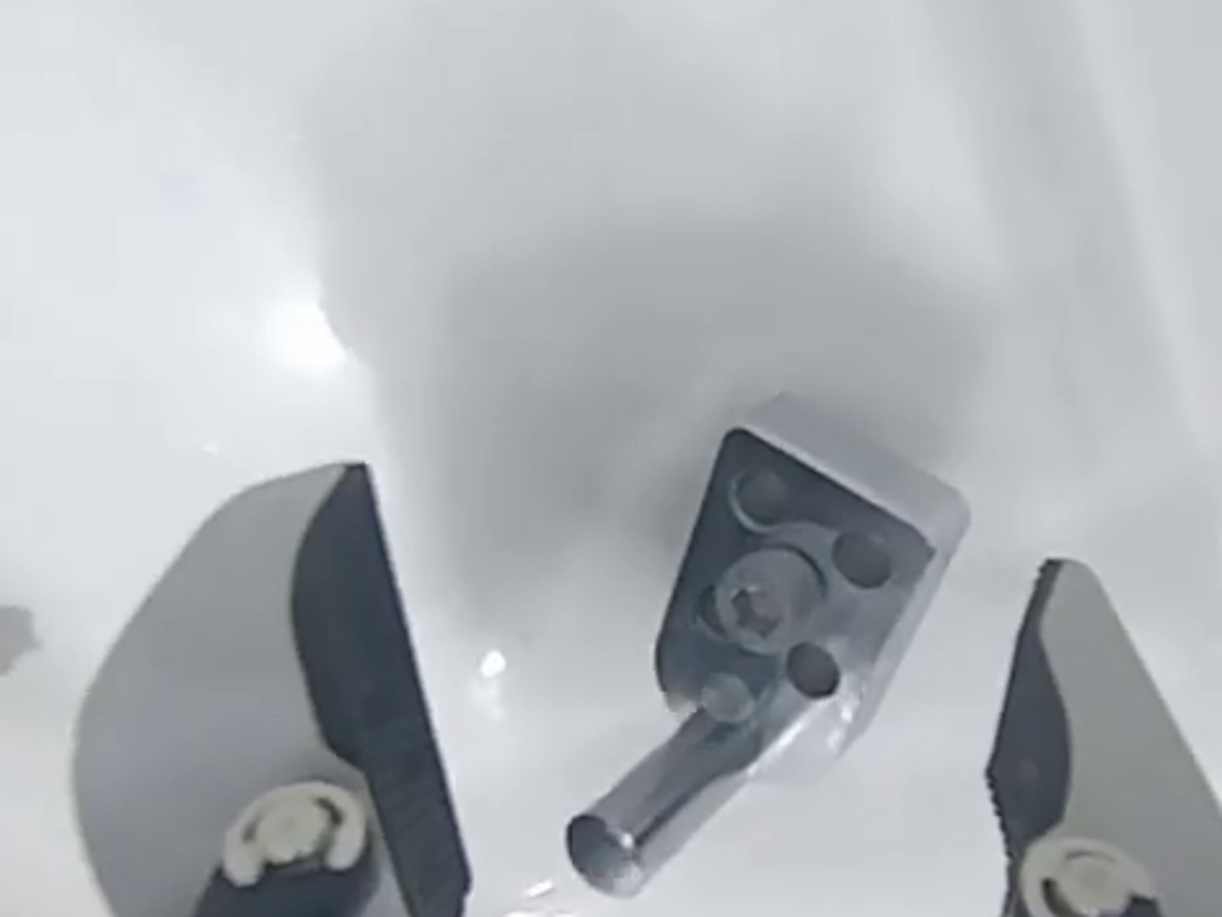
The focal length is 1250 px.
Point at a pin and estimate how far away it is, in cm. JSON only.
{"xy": [772, 648], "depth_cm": 12.5}
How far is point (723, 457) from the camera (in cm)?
12.4
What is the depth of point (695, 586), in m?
0.126
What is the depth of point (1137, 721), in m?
0.111
